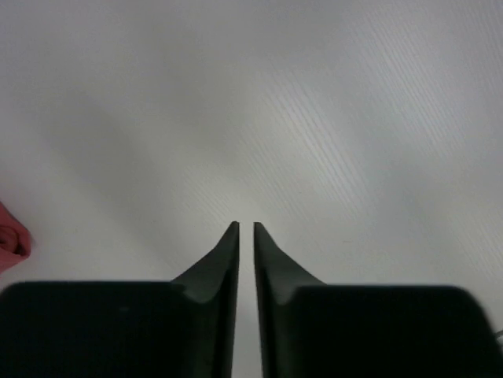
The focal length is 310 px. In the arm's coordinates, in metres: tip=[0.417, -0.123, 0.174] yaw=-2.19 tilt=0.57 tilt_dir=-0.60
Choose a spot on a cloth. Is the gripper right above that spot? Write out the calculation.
Cloth: pixel (14, 236)
Spot straight below the gripper: (249, 159)
Offset right in the image: about -0.240 m
Offset up in the image: about -0.077 m
Image right, in the arm's axes = (cos(yaw), sin(yaw)) = (cos(-2.19), sin(-2.19)) = (-0.580, -0.814)
Image up, in the arm's axes = (-sin(yaw), cos(yaw)) = (0.814, -0.580)
Move = offset right * image right + offset up * image up = -0.240 * (-0.580, -0.814) + (-0.077) * (0.814, -0.580) = (0.077, 0.240) m
New position = tip + move = (0.417, -0.123) + (0.077, 0.240) = (0.494, 0.117) m
Length of the move = sqrt(0.077^2 + 0.240^2) = 0.252 m
Lined up (within 0.02 m)? 0.252 >= 0.02, so no
